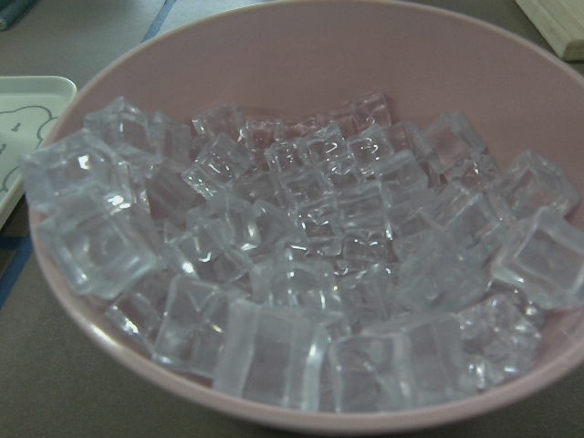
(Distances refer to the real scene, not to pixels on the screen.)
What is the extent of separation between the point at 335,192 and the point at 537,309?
3.83 inches

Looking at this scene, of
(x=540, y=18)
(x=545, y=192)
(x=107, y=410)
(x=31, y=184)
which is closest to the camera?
(x=31, y=184)

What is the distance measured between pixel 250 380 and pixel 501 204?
12.3cm

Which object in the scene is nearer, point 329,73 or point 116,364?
point 116,364

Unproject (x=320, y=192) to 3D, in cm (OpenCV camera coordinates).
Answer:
(1.3, -1.3, 20.0)

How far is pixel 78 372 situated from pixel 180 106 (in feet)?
0.439

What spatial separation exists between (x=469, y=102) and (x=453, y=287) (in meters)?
0.104

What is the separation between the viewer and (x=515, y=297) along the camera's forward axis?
0.439ft

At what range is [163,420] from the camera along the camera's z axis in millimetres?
178

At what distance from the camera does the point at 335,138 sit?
8.50 inches

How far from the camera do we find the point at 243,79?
0.727 feet

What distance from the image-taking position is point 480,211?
0.528 ft

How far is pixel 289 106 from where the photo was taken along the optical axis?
0.770 feet

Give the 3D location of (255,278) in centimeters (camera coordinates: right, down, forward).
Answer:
(-1.3, 1.9, 14.2)

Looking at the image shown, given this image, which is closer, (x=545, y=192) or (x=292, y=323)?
(x=292, y=323)

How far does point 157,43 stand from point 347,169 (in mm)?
105

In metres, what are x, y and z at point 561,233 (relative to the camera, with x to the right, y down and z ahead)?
(0.083, 0.004, 0.131)

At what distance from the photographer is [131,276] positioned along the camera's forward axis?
0.401 ft

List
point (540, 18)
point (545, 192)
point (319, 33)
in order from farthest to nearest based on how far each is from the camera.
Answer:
point (540, 18)
point (319, 33)
point (545, 192)

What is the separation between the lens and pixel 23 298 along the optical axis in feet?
0.720

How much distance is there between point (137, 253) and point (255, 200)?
0.078m

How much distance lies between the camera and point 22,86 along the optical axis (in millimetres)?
338

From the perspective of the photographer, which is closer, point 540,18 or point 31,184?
point 31,184
